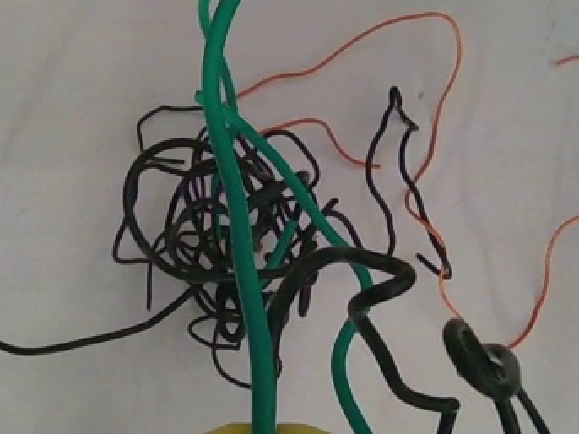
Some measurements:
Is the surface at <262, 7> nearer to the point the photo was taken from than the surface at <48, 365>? no
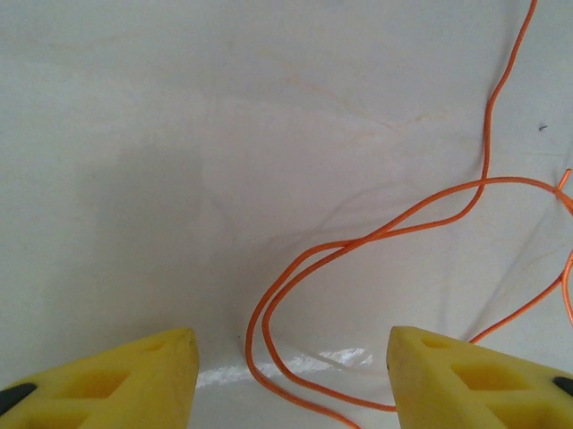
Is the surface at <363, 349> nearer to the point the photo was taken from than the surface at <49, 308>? no
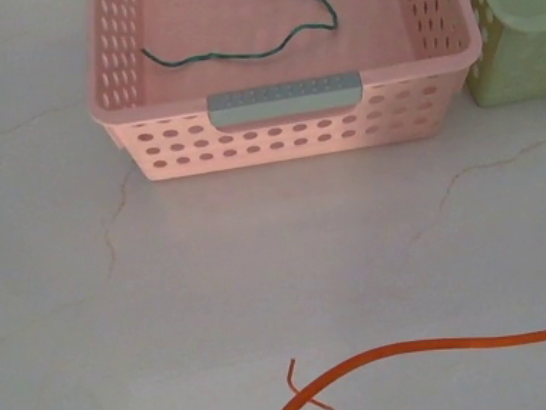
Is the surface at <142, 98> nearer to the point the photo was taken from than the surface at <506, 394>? no
